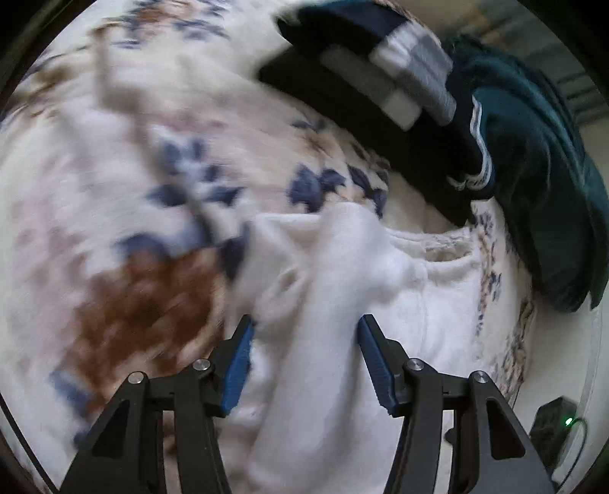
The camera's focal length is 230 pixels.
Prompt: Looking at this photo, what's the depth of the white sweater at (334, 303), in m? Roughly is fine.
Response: Maybe 0.11 m.

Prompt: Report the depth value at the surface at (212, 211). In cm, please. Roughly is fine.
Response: It's about 12 cm away.

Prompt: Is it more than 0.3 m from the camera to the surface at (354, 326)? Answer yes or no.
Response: No.

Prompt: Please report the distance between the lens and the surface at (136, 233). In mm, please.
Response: Roughly 100 mm.

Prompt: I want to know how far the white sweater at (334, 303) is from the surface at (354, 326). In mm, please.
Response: Roughly 18 mm in a straight line.

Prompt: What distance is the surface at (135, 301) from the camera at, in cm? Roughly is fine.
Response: The surface at (135, 301) sits about 10 cm away.

